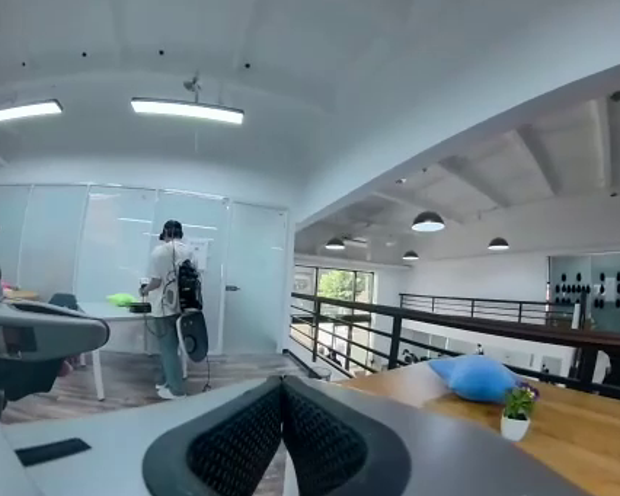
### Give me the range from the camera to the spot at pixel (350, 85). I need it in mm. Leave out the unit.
2619

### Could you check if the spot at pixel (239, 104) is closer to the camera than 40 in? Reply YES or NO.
NO.

